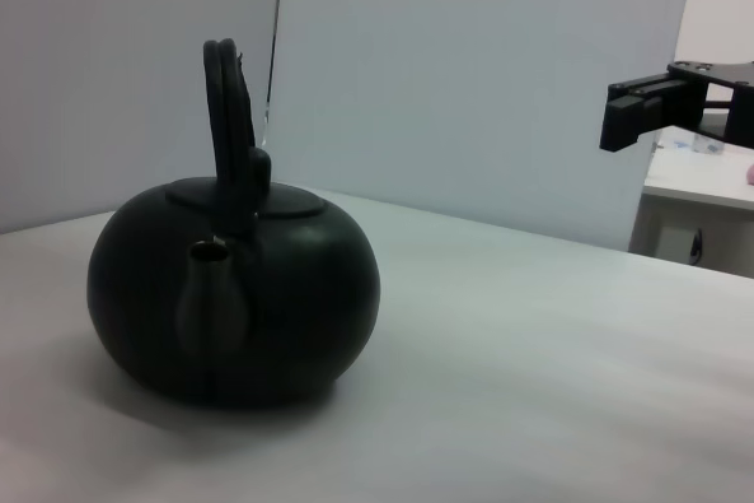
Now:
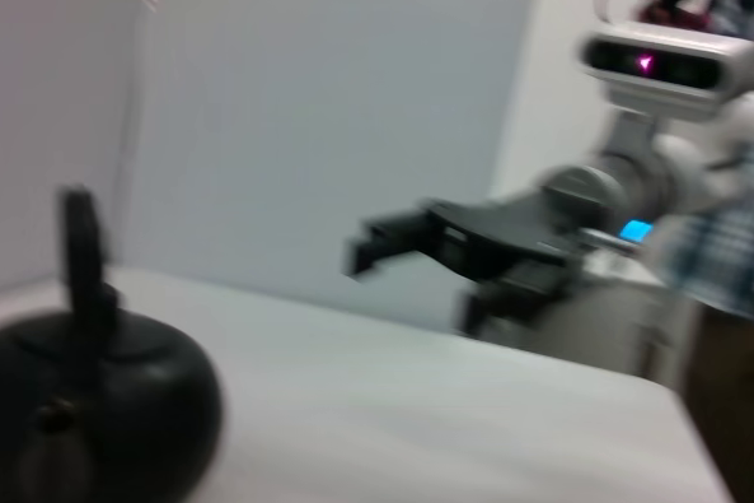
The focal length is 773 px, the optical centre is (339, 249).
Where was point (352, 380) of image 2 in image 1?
[511, 287]
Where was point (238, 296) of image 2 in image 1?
[388, 211]
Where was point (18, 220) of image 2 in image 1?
[175, 129]
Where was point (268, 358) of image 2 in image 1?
[421, 264]
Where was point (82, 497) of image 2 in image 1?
[236, 347]
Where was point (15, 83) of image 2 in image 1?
out of view
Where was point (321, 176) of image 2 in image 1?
[477, 83]
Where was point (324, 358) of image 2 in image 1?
[480, 267]
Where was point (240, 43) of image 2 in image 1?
out of view
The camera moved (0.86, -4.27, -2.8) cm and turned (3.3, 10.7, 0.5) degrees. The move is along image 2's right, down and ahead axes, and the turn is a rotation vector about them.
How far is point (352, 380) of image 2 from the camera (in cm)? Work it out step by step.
In image 1: (511, 287)
Lens distortion: small
Without the rotation = (511, 287) rotated by (-3.3, -10.7, -0.5) degrees = (365, 330)
Disparity in y = 330 - 380 = -50 px
Pixels from centre = 330 - 249 = 81 px
Depth = (focal length * move down - pixels from centre * move ahead) / disparity = (773 * (-4.27) - 81 * (-2.8)) / (-50) = (-3300.71 - (-226.8)) / (-50) = -3073.91 / (-50) = 61.5 cm
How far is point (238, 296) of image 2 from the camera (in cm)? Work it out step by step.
In image 1: (388, 211)
Lens distortion: small
Without the rotation = (388, 211) rotated by (-3.3, -10.7, -0.5) degrees = (243, 256)
Disparity in y = 256 - 296 = -40 px
Pixels from centre = 256 - 249 = 7 px
Depth = (focal length * move down - pixels from centre * move ahead) / disparity = (773 * (-4.27) - 7 * (-2.8)) / (-40) = (-3300.71 - (-19.6)) / (-40) = -3281.11 / (-40) = 82.0 cm
